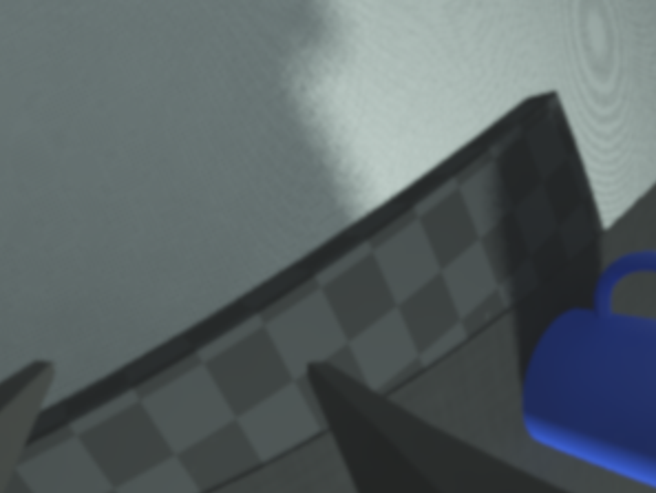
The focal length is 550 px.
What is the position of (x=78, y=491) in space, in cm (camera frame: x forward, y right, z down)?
(19.4, -9.3, 10.3)

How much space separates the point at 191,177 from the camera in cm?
98.4

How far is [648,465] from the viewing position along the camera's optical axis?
0.23m

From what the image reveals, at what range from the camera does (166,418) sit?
209 millimetres

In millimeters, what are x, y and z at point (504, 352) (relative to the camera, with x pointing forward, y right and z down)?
(290, 97, 58)

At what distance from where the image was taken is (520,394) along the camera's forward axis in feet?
0.98

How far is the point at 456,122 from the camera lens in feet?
4.16

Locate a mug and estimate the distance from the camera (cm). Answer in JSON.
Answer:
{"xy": [639, 385], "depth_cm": 23.6}

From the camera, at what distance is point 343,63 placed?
44.11 inches

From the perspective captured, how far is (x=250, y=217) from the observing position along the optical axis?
104.3 cm

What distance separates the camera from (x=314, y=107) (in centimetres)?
109.3
